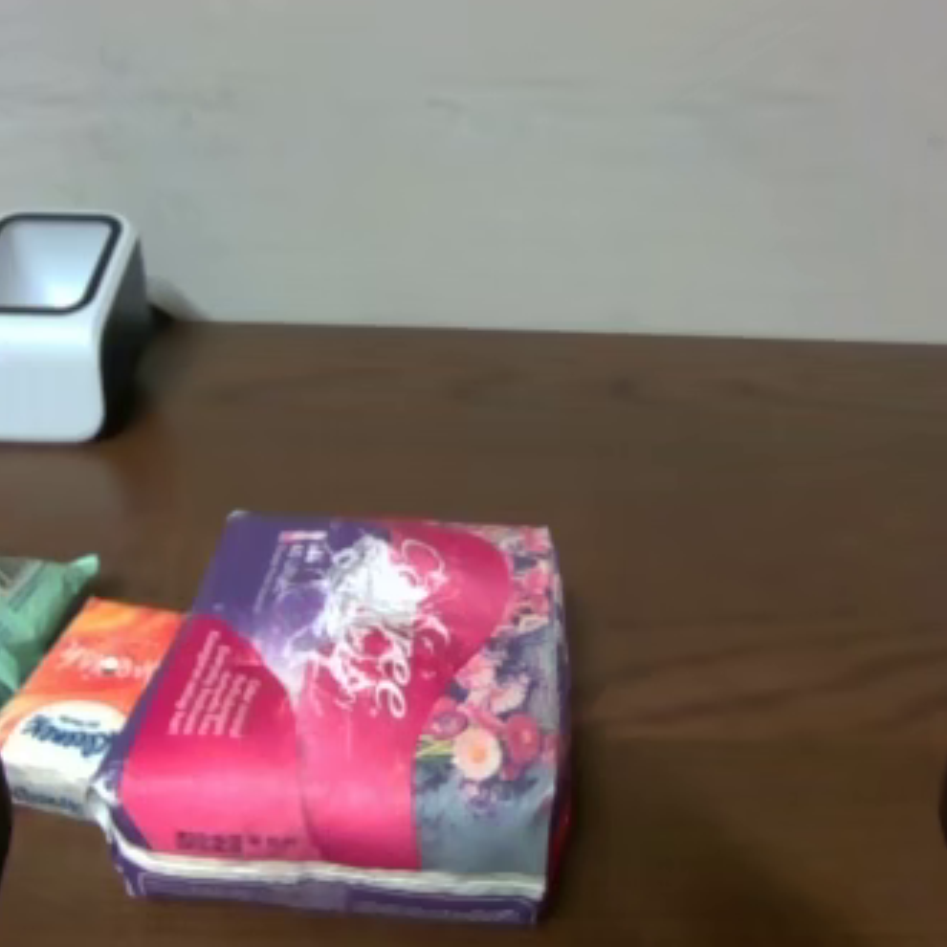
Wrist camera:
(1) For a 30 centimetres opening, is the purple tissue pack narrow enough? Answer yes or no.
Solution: yes
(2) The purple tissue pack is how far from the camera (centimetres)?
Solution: 24.4 centimetres
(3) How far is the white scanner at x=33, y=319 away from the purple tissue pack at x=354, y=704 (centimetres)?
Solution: 29.7 centimetres
